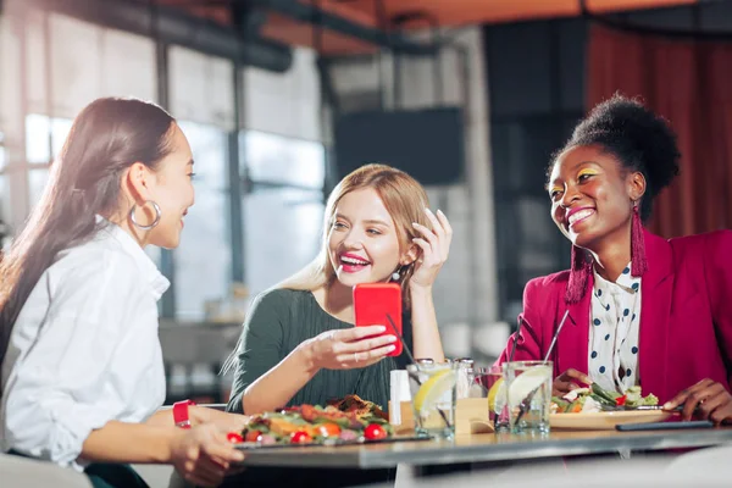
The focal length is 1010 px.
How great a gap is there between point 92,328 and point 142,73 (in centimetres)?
791

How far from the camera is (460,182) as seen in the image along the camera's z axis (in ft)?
34.2

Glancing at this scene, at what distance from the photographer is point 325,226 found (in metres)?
2.44

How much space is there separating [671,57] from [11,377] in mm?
7863

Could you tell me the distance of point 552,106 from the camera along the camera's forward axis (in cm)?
1056

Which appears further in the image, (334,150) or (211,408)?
(334,150)

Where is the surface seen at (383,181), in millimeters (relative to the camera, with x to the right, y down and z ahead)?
(42, -149, 2396)

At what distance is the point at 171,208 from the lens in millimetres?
1938

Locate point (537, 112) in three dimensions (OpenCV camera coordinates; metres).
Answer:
(1.80, -1.38, 10.64)

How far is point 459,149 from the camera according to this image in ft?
33.1

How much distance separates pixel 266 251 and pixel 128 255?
8.21 metres

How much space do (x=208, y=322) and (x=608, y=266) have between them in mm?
5829

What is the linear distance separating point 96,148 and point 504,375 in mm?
858

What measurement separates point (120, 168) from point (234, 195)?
790cm

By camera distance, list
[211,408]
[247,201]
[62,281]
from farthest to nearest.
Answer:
[247,201] > [211,408] > [62,281]

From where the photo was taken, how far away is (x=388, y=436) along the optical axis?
175cm

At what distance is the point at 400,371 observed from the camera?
73.9 inches

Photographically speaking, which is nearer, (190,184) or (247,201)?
(190,184)

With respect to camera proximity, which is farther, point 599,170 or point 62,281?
point 599,170

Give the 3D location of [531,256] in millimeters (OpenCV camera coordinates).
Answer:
(1732, 134, 10617)

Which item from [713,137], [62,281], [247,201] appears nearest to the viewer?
[62,281]

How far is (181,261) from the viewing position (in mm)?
9312

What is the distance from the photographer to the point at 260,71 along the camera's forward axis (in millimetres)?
10219
